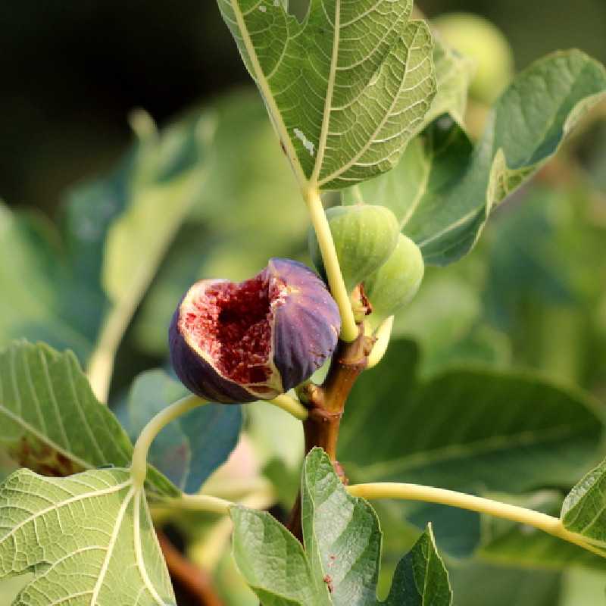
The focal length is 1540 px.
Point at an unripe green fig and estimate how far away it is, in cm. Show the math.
Pixel: (358, 240)
Edge pixels: (318, 270), (393, 213)
Apparent size = √((393 − 318)² + (270 − 213)²) = 94 px
True size ≈ 2.7 cm
Depth = focal length × true size ÷ apparent size = 1540 × 2.7 ÷ 94 = 44.2 cm
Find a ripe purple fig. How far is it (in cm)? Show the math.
Pixel: (254, 334)
Edge pixels: (172, 361), (335, 304)
Apparent size = √((335 − 172)² + (361 − 304)²) = 173 px
True size ≈ 4.8 cm
Depth = focal length × true size ÷ apparent size = 1540 × 4.8 ÷ 173 = 42.7 cm
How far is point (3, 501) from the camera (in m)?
0.429
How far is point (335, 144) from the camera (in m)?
0.436
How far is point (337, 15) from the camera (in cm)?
41.9
